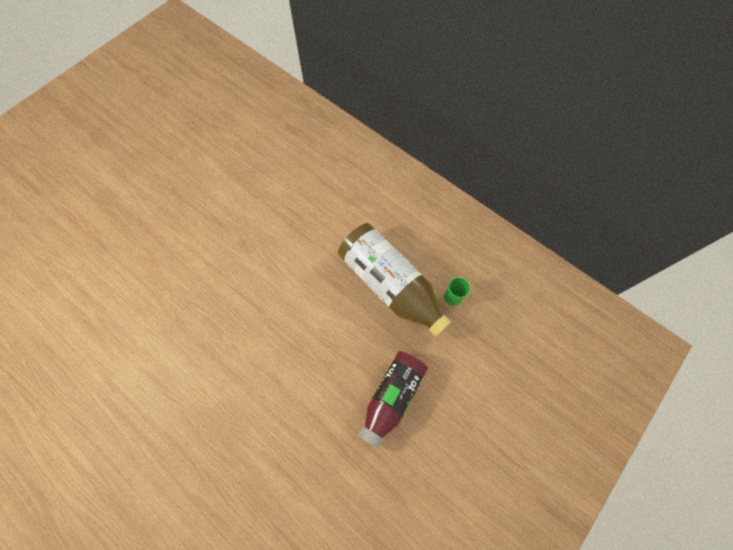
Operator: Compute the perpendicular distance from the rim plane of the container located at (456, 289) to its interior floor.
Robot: 44 mm
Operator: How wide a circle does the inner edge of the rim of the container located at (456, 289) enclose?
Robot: 28 mm
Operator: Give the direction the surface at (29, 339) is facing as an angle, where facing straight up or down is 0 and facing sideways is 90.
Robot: 0 deg
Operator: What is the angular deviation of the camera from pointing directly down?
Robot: 21 deg
